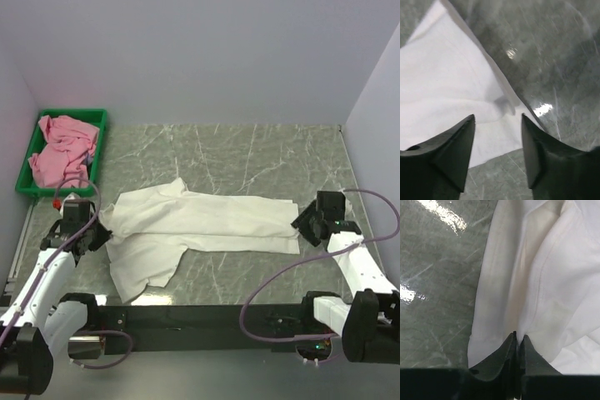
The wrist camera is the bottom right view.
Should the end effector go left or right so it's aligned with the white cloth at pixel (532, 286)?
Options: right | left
right
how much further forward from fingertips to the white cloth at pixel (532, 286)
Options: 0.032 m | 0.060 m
0.060 m
